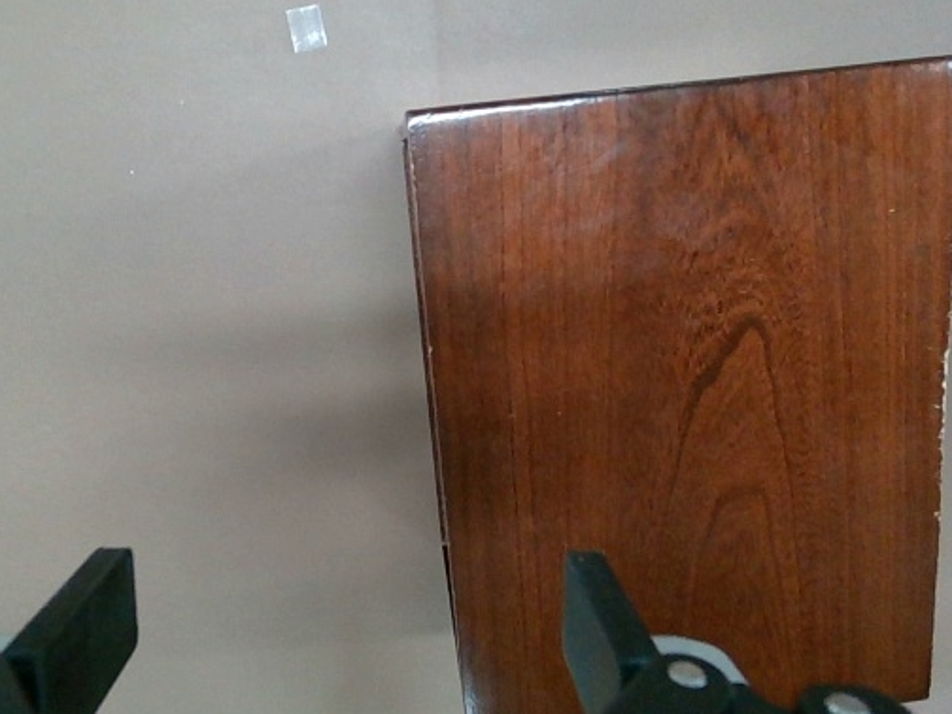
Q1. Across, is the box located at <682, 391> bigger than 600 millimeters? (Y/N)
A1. N

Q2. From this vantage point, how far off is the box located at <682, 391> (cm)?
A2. Maybe 36.2 centimeters.

